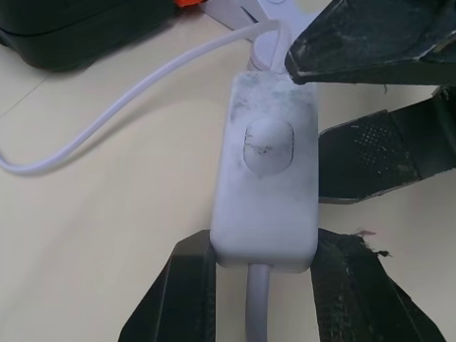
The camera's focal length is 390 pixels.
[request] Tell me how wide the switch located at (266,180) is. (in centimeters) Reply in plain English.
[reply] Measured across, the switch located at (266,180) comes to 2.4 cm.
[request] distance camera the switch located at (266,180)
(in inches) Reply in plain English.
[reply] From the lens, the switch located at (266,180) is about 3.7 in away.
